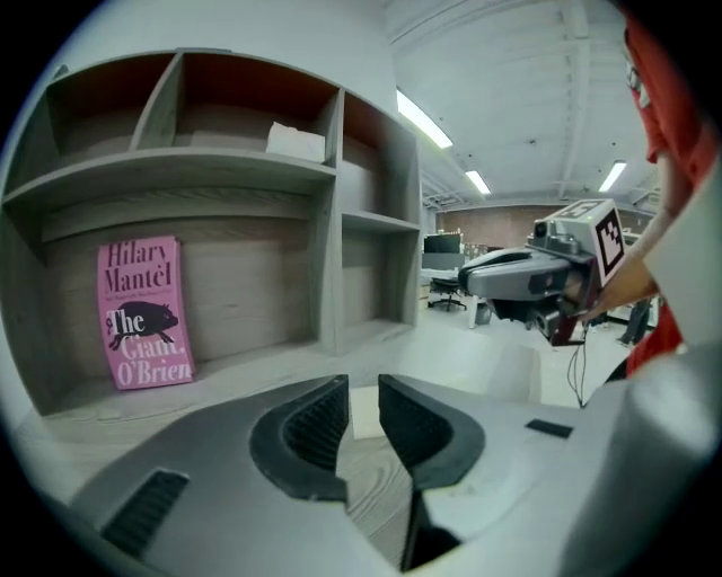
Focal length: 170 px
[INFO] range to the spot at <252, 183>: 24.1 cm
[INFO] range to the spot at <368, 231>: 46.3 cm
[INFO] range to the spot at <211, 291>: 26.1 cm
[INFO] range to the spot at <517, 233>: 302.6 cm
[INFO] range to the spot at <381, 361>: 30.5 cm
[INFO] range to the spot at <480, 175>: 225.8 cm
